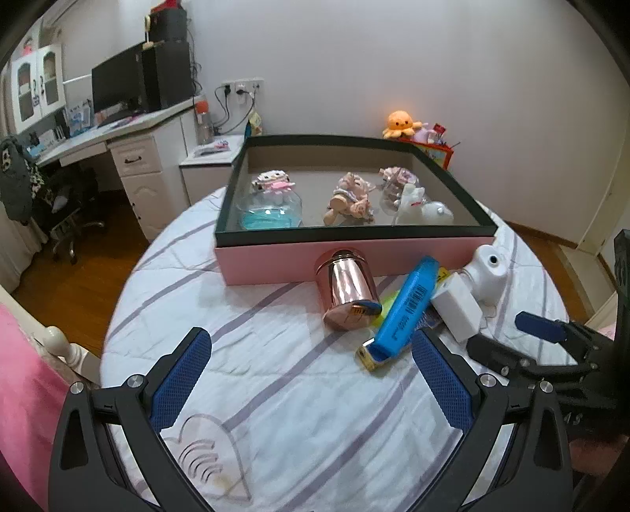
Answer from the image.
depth order the orange plush at column 402, row 124 vs the blue case at column 406, row 311 - farther: orange plush
the rose-gold cup at column 349, row 290 depth value (centimetres): 16.6
pixel column 197, row 238 depth (from camera) (centimetres): 25.0
true distance the blue case at column 406, row 311 to the rose-gold cup at column 349, row 290 (centimetres): 4.9
viewer distance to the white plug adapter at column 457, row 311 (centimetres): 16.6
camera range to pixel column 445, row 255 (centimetres): 21.6
pixel column 320, row 394 distance from viewpoint (centimetres): 14.8
